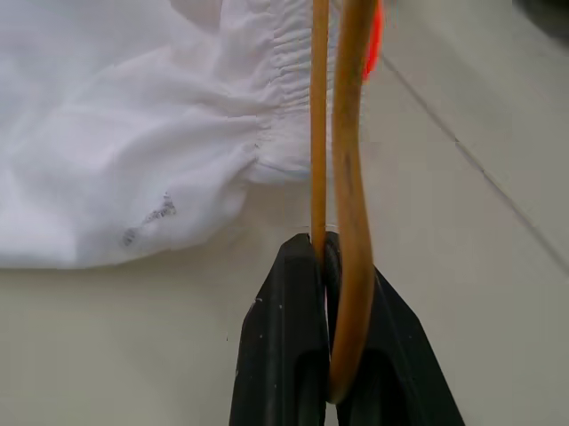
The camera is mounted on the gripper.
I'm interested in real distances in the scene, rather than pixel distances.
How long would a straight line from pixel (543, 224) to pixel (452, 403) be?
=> 20.7 centimeters
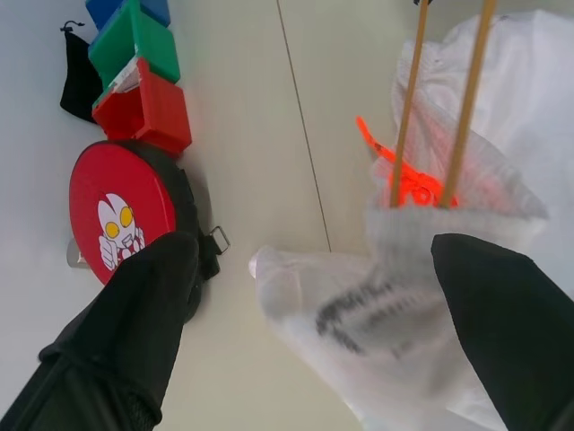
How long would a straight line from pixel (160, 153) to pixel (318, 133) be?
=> 19.5 centimeters
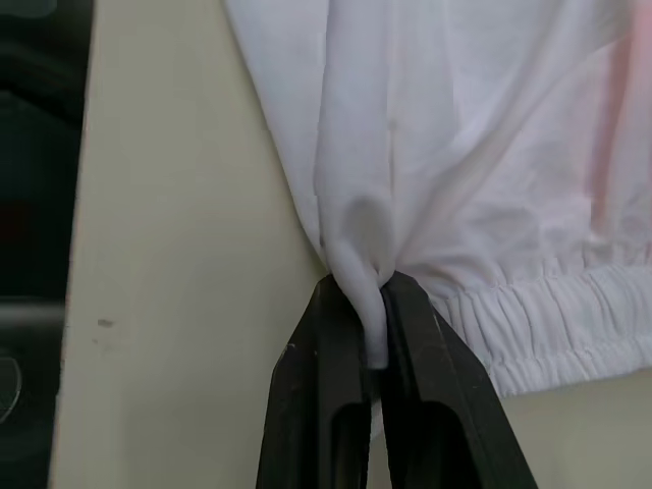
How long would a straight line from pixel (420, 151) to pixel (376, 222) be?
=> 2.9 centimeters
